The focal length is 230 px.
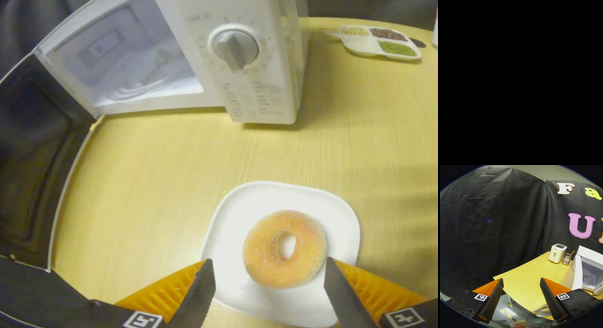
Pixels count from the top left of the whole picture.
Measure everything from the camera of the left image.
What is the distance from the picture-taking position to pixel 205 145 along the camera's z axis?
30.4 centimetres

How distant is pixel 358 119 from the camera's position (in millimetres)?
238

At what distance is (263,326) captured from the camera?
0.518ft

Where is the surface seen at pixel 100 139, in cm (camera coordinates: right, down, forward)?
(-26.0, -6.1, 43.1)

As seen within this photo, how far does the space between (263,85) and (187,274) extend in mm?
199

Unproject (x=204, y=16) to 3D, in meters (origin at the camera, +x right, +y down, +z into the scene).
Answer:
(-0.022, -0.143, 0.151)

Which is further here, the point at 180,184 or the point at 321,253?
the point at 180,184

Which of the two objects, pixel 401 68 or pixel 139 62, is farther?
pixel 139 62

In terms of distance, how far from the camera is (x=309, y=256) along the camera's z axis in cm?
16.3

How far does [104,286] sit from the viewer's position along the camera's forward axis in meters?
0.245

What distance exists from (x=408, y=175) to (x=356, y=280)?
0.165 metres

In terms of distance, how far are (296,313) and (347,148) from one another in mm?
212

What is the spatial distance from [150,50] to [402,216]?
1.823 ft

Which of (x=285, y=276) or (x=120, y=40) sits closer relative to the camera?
(x=285, y=276)

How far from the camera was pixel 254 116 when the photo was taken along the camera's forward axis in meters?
0.259

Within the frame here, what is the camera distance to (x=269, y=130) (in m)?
0.278

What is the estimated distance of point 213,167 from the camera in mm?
279
